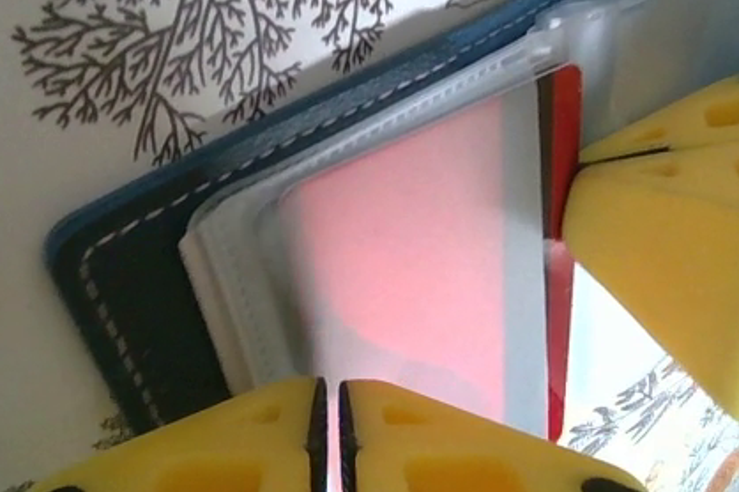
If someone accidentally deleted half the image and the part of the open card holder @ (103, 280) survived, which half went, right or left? Right.
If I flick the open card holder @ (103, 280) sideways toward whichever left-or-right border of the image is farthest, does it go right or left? Right.
